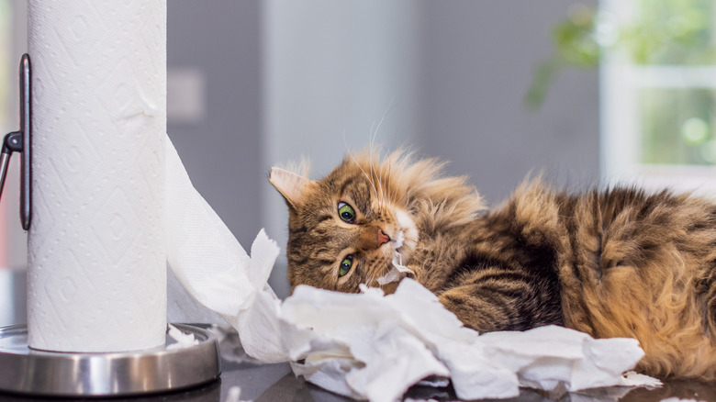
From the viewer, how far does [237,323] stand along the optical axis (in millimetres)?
854

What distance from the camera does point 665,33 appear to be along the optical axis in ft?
12.9

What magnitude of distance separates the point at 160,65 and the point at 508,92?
358 centimetres

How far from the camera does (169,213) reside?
845 millimetres

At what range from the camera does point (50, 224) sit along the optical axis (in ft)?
2.20

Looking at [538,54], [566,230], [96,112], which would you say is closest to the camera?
[96,112]

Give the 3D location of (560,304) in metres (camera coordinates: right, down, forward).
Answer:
(0.31, 0.16, 0.96)

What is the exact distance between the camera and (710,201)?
1083 millimetres

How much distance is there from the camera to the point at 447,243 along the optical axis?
43.9 inches

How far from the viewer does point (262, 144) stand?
94.3 inches

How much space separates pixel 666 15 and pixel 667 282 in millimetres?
3743

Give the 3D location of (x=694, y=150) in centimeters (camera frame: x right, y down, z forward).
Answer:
(223, -33, 421)

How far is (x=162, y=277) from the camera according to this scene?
0.72 m

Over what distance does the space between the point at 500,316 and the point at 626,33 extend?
3.42 m

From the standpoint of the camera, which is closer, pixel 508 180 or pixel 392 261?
pixel 392 261

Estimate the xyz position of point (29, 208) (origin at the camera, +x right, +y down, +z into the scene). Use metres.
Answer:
(-0.36, 0.01, 0.69)

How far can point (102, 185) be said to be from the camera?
668 millimetres

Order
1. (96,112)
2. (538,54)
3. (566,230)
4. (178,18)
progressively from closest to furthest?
1. (96,112)
2. (566,230)
3. (178,18)
4. (538,54)

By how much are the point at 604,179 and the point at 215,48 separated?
163cm

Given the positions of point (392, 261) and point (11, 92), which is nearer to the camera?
point (392, 261)

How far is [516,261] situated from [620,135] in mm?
3461

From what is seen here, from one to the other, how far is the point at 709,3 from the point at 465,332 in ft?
13.7

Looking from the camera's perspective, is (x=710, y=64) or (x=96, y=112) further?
(x=710, y=64)
